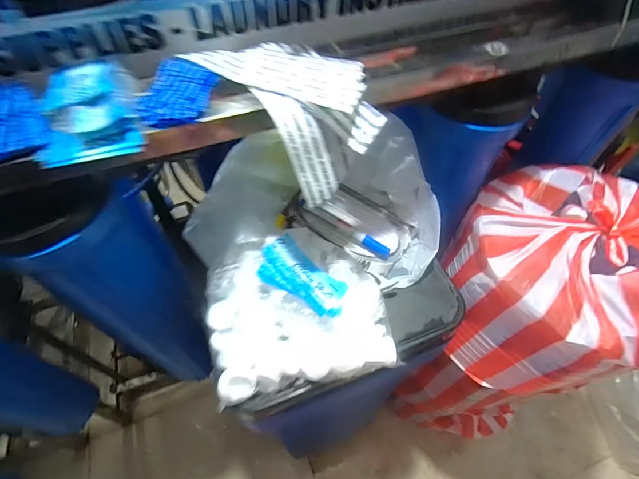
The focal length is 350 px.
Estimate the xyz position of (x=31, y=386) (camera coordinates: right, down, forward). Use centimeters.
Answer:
(-92.4, 47.0, 113.5)

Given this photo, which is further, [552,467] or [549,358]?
[552,467]

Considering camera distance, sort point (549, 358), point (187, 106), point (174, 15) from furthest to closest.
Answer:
point (549, 358), point (174, 15), point (187, 106)

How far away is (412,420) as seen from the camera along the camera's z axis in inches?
40.14

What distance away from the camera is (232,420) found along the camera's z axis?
121.2 centimetres

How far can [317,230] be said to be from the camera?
499mm

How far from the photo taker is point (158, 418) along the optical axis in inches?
42.42

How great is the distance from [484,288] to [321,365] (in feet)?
0.800

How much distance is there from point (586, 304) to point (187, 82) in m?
0.489

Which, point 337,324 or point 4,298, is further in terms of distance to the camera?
point 4,298

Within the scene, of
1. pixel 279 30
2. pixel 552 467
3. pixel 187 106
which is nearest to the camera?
pixel 187 106

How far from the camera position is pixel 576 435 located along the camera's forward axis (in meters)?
1.035

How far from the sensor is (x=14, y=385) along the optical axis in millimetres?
1088

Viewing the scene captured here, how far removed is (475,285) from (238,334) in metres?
0.318

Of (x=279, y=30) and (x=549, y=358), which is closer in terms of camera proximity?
(x=279, y=30)

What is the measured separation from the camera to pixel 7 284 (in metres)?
1.088

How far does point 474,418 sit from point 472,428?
0.083 feet

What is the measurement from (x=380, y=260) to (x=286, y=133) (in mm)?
235

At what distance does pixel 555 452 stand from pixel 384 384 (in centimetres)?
54.2

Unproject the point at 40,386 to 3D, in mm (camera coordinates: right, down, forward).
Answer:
(-914, 480, 1160)

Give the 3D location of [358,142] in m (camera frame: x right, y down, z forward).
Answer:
(0.036, -0.087, 0.319)

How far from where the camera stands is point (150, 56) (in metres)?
0.351

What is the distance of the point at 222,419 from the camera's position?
3.911ft
